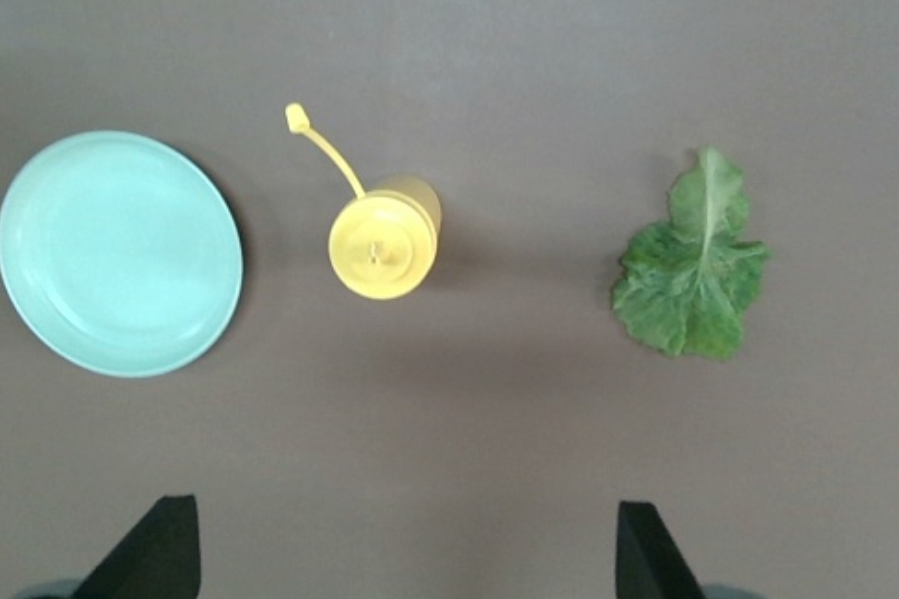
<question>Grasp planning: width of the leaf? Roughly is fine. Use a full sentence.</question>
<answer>The physical width of the leaf comes out to 103 millimeters.</answer>
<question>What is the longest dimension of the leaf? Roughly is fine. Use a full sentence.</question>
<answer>The actual length of the leaf is close to 160 millimeters.</answer>
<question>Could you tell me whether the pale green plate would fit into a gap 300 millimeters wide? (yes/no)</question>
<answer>Yes.</answer>
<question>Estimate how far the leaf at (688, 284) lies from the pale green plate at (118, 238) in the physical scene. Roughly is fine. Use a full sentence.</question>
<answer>The pale green plate at (118, 238) and the leaf at (688, 284) sit about 462 millimeters from each other.</answer>
